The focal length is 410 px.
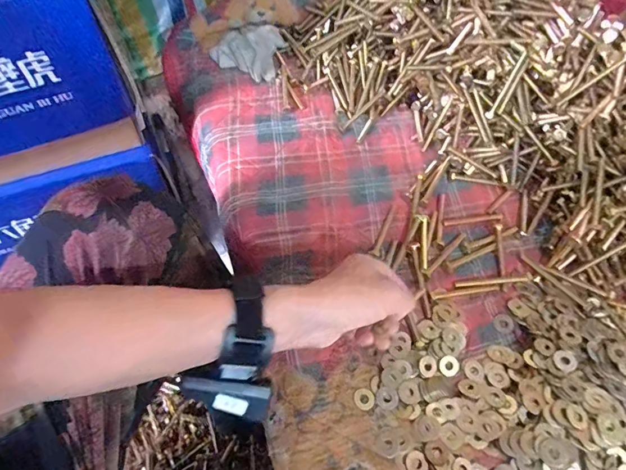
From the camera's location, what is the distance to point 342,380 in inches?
15.32

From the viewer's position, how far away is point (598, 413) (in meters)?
0.34

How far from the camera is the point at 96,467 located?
13.30 inches

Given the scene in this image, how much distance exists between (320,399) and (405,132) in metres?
0.39

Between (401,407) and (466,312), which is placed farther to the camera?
(466,312)

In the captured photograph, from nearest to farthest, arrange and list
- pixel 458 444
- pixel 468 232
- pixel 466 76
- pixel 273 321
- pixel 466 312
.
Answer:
1. pixel 273 321
2. pixel 458 444
3. pixel 466 312
4. pixel 468 232
5. pixel 466 76

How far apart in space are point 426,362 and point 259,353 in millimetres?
177

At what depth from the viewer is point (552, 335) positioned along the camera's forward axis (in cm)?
41.2

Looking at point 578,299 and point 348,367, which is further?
point 578,299

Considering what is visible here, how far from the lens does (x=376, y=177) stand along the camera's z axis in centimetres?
53.9

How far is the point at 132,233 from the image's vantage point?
33.0cm

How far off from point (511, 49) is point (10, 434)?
0.65 meters

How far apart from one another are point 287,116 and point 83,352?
1.368 feet

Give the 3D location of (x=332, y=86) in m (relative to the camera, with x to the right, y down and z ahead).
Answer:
(0.029, -0.219, 0.604)

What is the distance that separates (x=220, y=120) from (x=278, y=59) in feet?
0.46

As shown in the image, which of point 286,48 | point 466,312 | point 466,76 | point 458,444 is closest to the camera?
point 458,444

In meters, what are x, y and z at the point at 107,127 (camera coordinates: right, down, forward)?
(-0.263, -0.138, 0.525)

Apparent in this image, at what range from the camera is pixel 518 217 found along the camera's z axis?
0.51 m

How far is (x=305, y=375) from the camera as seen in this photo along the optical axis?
0.38 meters

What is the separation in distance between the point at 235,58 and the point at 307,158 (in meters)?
0.21

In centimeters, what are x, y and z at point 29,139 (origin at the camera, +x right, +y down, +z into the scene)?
(-33.5, -11.3, 48.5)

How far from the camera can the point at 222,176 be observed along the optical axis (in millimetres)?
520

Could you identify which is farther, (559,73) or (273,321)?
(559,73)
